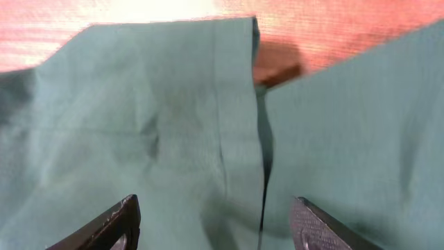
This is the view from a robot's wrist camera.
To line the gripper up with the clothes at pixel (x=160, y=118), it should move 0.04 metres to the left and 0.01 metres up.
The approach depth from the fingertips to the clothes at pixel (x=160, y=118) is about 0.07 metres.
